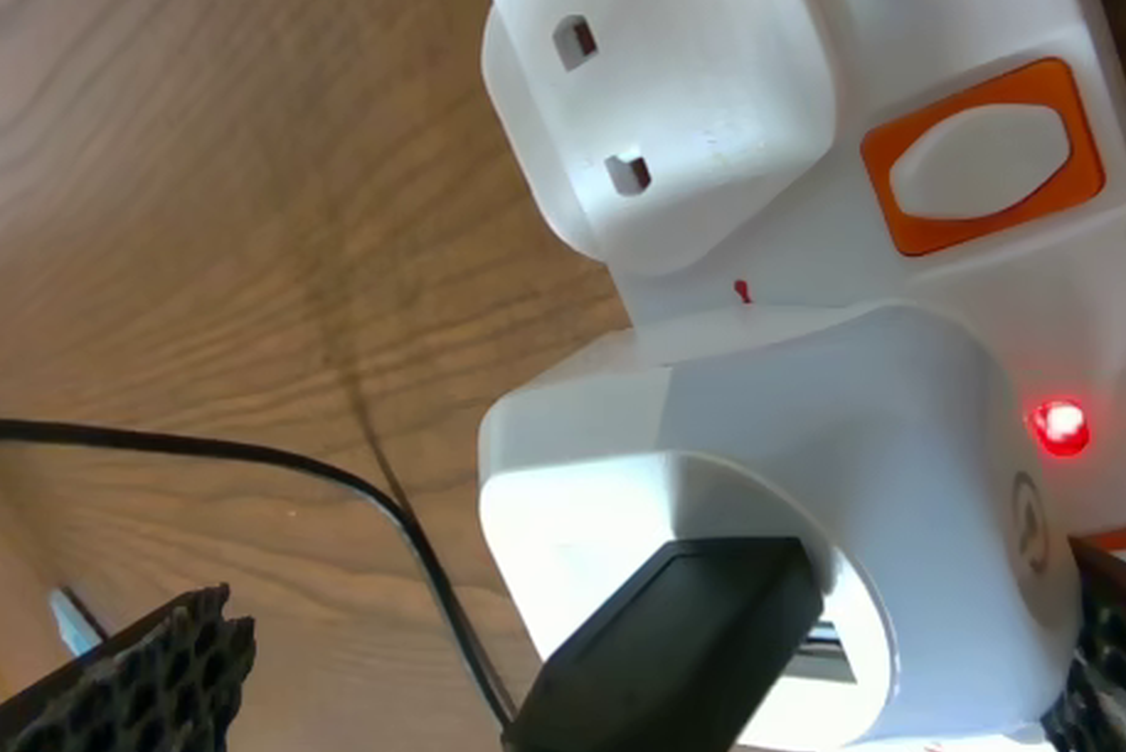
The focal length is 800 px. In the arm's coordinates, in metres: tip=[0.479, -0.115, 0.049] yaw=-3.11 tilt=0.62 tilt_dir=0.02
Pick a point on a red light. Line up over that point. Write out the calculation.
Red light: pixel (1058, 420)
Spot straight below the gripper: (604, 624)
Gap right in the picture ≈ 0.038 m
Gap up in the picture ≈ 0.025 m
Picture right, in the arm's axes = (cos(yaw), sin(yaw)) = (cos(-3.11), sin(-3.11)) = (-1.000, -0.032)
Picture up, in the arm's axes = (-sin(yaw), cos(yaw)) = (0.032, -1.000)
Move = gap right · picture right + gap up · picture up = 0.038 · (-1.000, -0.032) + 0.025 · (0.032, -1.000) = (-0.037, -0.026) m
Target = tip + move = (0.479, -0.115) + (-0.037, -0.026) = (0.442, -0.141) m
Length of the move = √((-0.037)² + (-0.026)²) = 0.045 m
Lined up to begin with (within 0.02 m)? 0.045 ≥ 0.02, so no
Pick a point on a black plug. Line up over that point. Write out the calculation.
Black plug: pixel (671, 649)
Spot straight below the gripper: (604, 624)
Gap right in the picture ≈ 0.019 m
Gap up in the picture ≈ 0.022 m (measured in the arm's xy plane; from this camera angle, the point appears below the landing spot)
Picture right, in the arm's axes = (cos(yaw), sin(yaw)) = (cos(-3.11), sin(-3.11)) = (-1.000, -0.032)
Picture up, in the arm's axes = (-sin(yaw), cos(yaw)) = (0.032, -1.000)
Move = gap right · picture right + gap up · picture up = 0.019 · (-1.000, -0.032) + 0.022 · (0.032, -1.000) = (-0.018, -0.023) m
Target = tip + move = (0.479, -0.115) + (-0.018, -0.023) = (0.461, -0.138) m
Length of the move = √((-0.018)² + (-0.023)²) = 0.029 m
Lined up to begin with (within 0.02 m)? 0.029 ≥ 0.02, so no
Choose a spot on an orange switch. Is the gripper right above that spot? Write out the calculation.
Orange switch: pixel (979, 151)
Spot straight below the gripper: (604, 624)
Gap right in the picture ≈ 0.025 m
Gap up in the picture ≈ 0.054 m
Picture right, in the arm's axes = (cos(yaw), sin(yaw)) = (cos(-3.11), sin(-3.11)) = (-1.000, -0.032)
Picture up, in the arm's axes = (-sin(yaw), cos(yaw)) = (0.032, -1.000)
Move = gap right · picture right + gap up · picture up = 0.025 · (-1.000, -0.032) + 0.054 · (0.032, -1.000) = (-0.023, -0.055) m
Target = tip + move = (0.479, -0.115) + (-0.023, -0.055) = (0.456, -0.170) m
Length of the move = √((-0.023)² + (-0.055)²) = 0.060 m
Lined up (within 0.02 m)? 0.060 ≥ 0.02, so no
